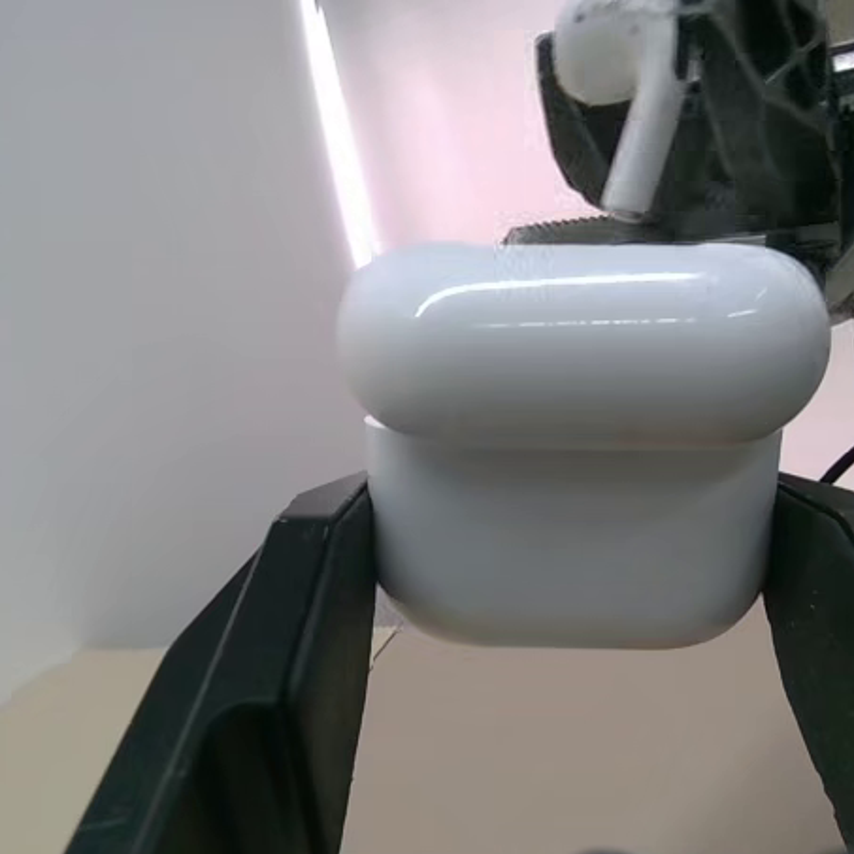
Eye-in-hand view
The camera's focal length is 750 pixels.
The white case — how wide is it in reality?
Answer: Approximately 4.7 cm
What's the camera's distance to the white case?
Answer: Approximately 8.1 cm
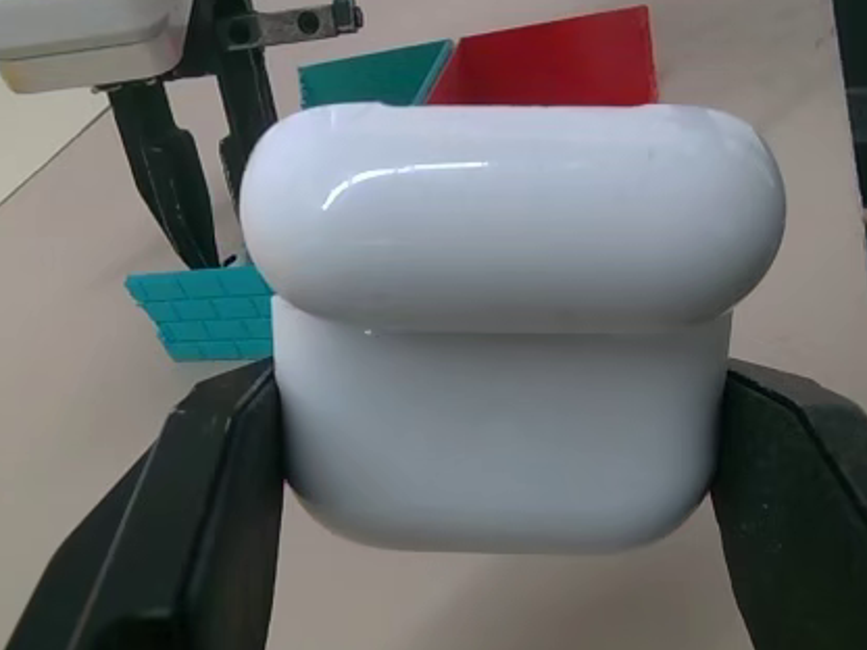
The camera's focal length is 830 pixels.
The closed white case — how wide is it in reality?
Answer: Approximately 4.8 cm
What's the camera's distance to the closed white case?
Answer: Approximately 8.4 cm
